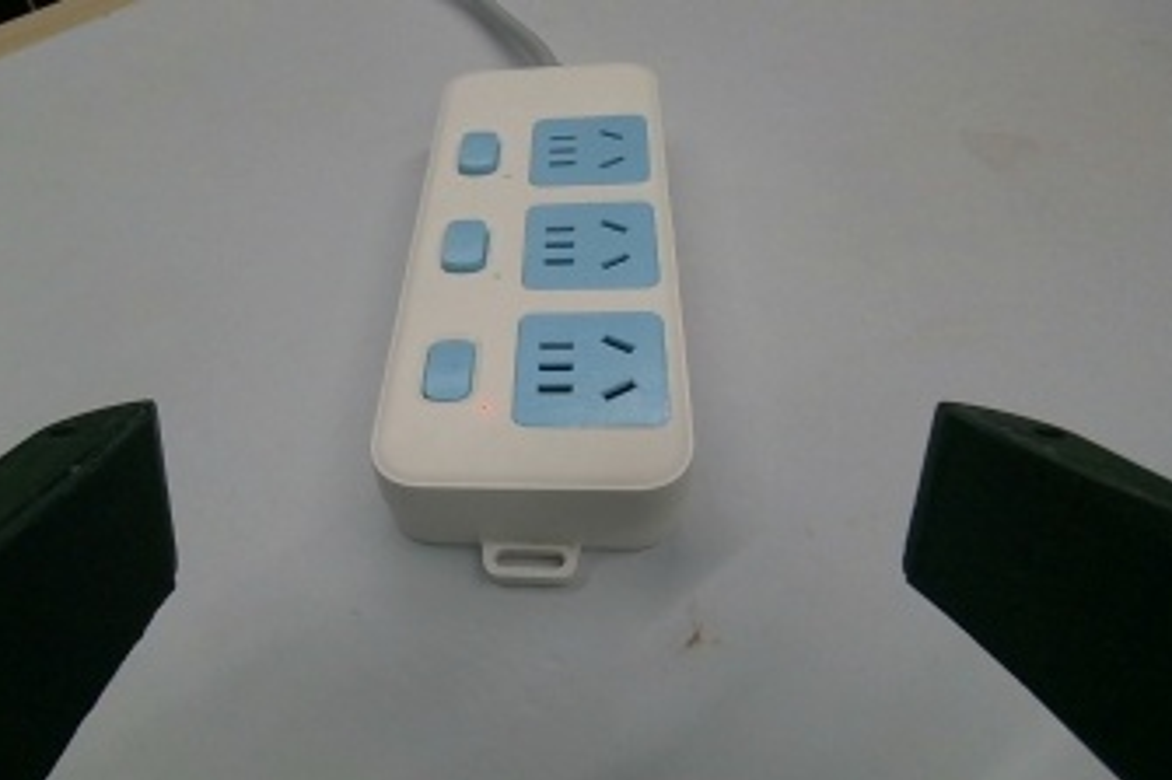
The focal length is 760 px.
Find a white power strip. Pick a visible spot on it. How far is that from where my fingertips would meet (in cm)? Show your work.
Where the fingertips would meet: pixel (550, 433), depth ≈ 11.2 cm
White power strip: pixel (530, 449), depth ≈ 16.2 cm
Ahead = object depth − fingertip depth = 16.2 − 11.2 = 5.0 cm
Right of the fingertips ≈ 0.0 cm
Down from the fingertips ≈ 0.4 cm
Distance = √(ahead² + right² + down²) = √(5.0² + 0.0² + 0.4²) = 5.0 cm
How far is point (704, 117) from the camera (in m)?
0.274
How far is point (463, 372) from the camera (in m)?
0.176
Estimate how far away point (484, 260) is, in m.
0.199
